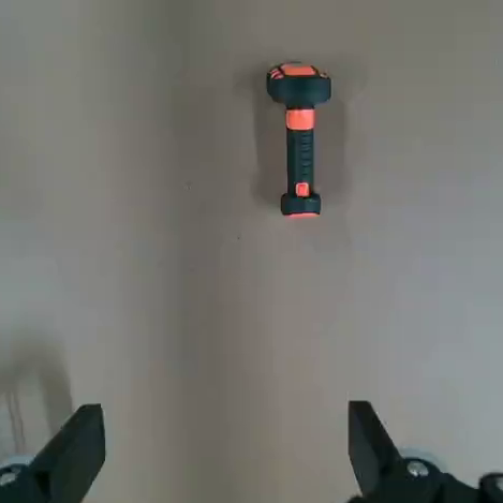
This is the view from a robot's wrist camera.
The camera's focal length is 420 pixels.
What depth does the camera see the black-and-orange barcode scanner at <299, 86> at? (in cm) Roughly is fine. Spell it out.

forty-five centimetres

lateral offset of the black-and-orange barcode scanner at <299, 86> from the gripper fingers? (in cm) Roughly is fine. Spell it out.

six centimetres to the right

